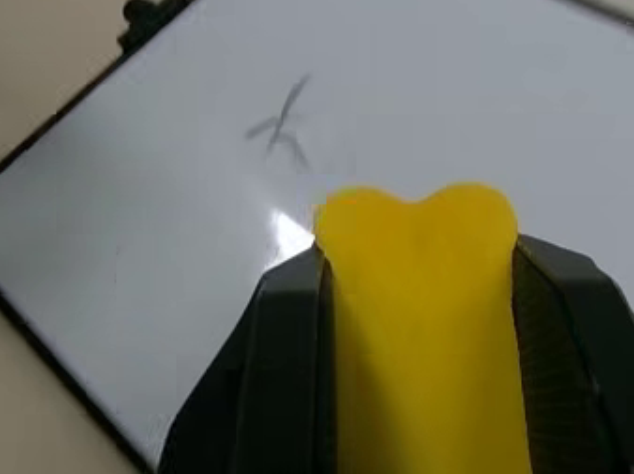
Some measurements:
> Please report the distance between the lens and the spot at (276, 173). (in meters) Round it. Return JSON.
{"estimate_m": 0.23}
> Please report the distance between the lens and the spot at (182, 100). (in meters) Round it. Return JSON.
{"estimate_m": 0.25}
> Please report the distance between the lens and the spot at (415, 366). (in meters) Round it. Return JSON.
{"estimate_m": 0.09}
> Please report the distance between the lens and the spot at (259, 407). (in meters) Round it. Return JSON.
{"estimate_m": 0.07}
> Please report the distance between the lens and the spot at (271, 27). (in meters) Round it. Return JSON.
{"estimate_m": 0.26}
> Please report the distance between the lens and the spot at (469, 135). (in meters) Round it. Return JSON.
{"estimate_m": 0.22}
> What is the distance between the camera and the spot at (171, 291), in meters? Round it. Return JSON.
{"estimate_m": 0.22}
